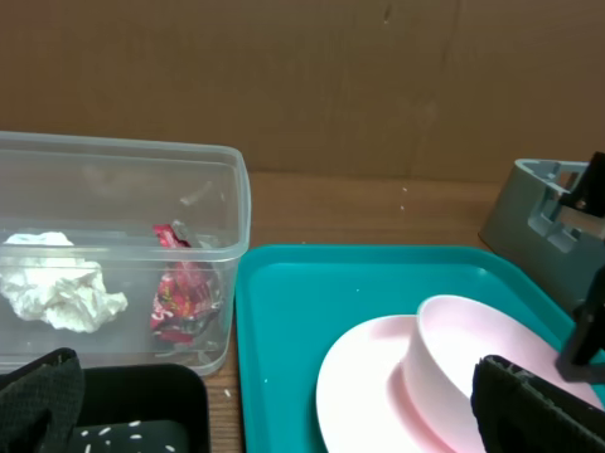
### The white-pink plate at <369, 419> within 37 cm of the fingers' ends? Reply YES or NO.
YES

### Estimate how much forward motion is left before the fingertips come level with the bowl at <468, 332>. Reply in plain English.
The bowl at <468, 332>: 16.5 cm.

### Relative to my gripper, is the bowl at <468, 332> on the left or the right? Reply in plain English.
I'd say right.

